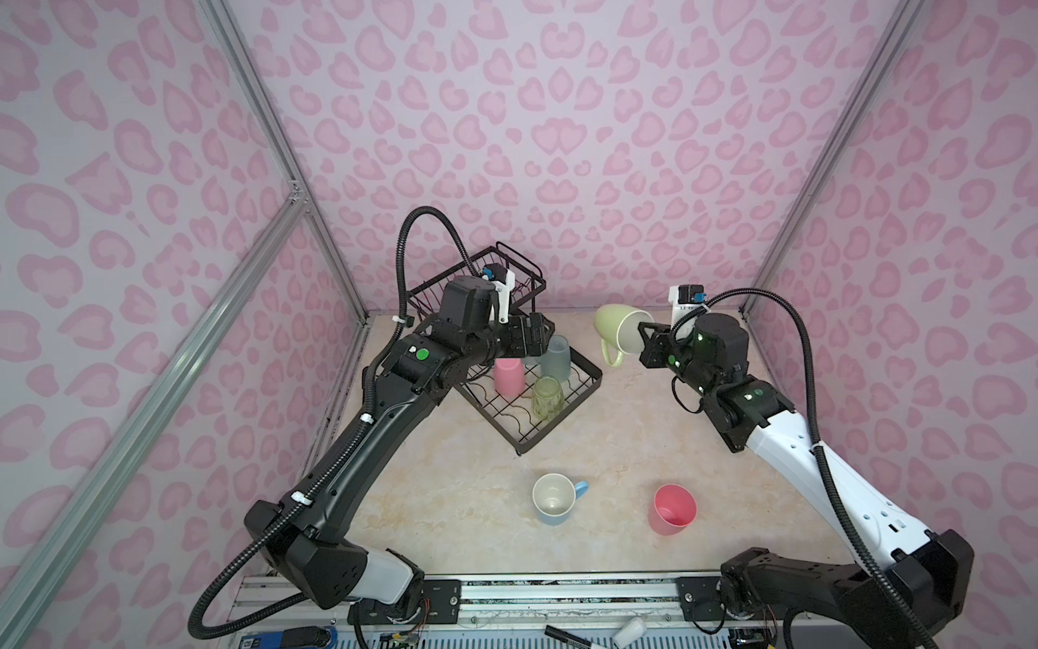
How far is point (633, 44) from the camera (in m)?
0.77
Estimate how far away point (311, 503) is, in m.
0.41
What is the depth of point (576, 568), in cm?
79.2
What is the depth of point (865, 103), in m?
0.80
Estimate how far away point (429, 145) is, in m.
0.90
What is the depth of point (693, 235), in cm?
107.1
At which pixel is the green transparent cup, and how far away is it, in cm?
(548, 399), 91.9 cm
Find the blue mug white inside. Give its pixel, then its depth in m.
(554, 495), 0.865 m
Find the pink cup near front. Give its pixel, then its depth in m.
(673, 509), 0.848 m
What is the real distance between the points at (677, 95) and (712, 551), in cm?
92.8
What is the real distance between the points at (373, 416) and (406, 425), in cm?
4.0
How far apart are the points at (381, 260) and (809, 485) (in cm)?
106.7
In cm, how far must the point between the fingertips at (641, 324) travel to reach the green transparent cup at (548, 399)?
28.3
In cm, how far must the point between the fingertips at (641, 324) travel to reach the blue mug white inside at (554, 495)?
40.5
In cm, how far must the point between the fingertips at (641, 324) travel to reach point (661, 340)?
10.7
